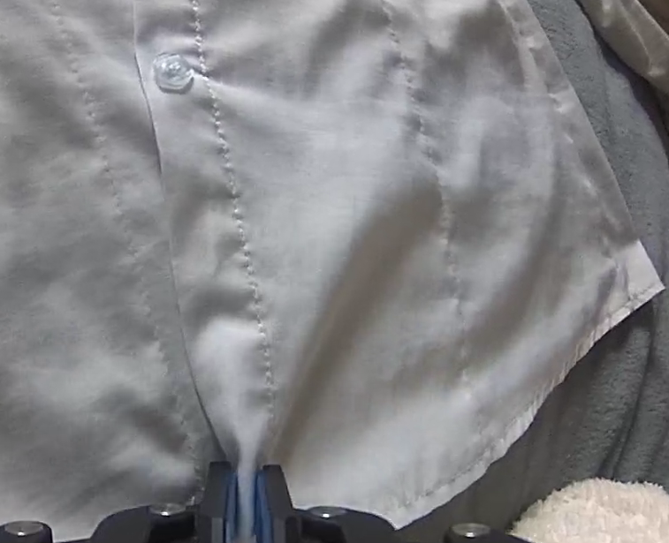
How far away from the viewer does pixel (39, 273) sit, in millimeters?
130 mm
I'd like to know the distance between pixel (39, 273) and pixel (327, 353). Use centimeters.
8.0 cm
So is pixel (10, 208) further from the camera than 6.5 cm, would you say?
Yes
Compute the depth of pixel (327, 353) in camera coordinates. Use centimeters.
17.8 cm
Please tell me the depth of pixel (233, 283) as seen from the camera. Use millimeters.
164 mm
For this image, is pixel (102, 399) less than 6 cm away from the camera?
No
